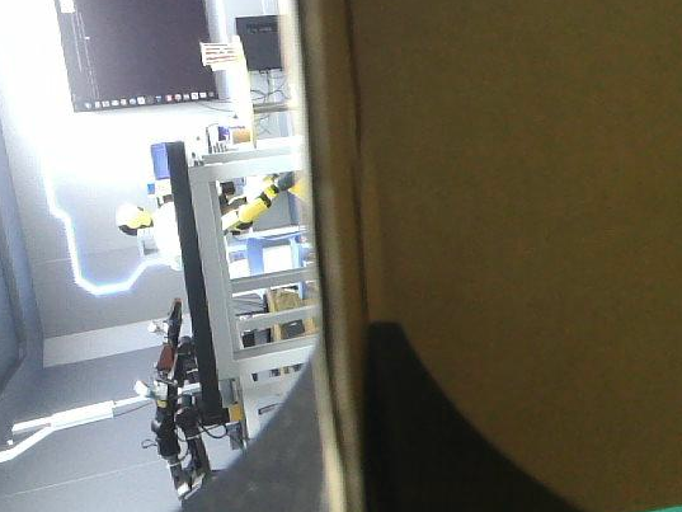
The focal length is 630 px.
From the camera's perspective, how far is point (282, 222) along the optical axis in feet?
17.14

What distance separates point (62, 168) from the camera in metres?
5.34

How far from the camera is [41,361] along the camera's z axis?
559.8 cm

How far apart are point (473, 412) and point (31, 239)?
592.6cm

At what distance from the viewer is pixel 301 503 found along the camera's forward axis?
67mm

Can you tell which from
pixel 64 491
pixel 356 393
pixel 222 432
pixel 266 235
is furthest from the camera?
pixel 266 235

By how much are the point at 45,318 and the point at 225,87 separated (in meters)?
2.59

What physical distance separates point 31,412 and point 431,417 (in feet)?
17.95

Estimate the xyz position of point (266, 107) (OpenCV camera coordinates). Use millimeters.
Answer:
(-411, -816, 3402)

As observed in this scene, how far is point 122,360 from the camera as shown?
5.57m

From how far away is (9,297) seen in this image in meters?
5.36

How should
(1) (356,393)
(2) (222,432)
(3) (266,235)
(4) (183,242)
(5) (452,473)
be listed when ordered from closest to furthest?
(5) (452,473) < (1) (356,393) < (4) (183,242) < (2) (222,432) < (3) (266,235)

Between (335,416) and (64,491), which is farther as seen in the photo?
(64,491)

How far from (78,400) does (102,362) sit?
1.950 ft

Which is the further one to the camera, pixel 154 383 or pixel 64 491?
pixel 64 491

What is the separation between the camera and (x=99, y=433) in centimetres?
398.6

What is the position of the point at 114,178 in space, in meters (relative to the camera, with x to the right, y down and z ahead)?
(-1.955, -0.676, 5.476)

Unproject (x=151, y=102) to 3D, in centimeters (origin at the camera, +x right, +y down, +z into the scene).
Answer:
(-161.1, -131.3, 532.4)

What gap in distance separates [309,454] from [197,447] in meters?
2.06

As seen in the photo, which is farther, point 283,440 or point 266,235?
point 266,235

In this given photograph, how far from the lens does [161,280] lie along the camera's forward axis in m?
5.85

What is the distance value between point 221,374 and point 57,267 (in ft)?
14.37

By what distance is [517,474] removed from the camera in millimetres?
72
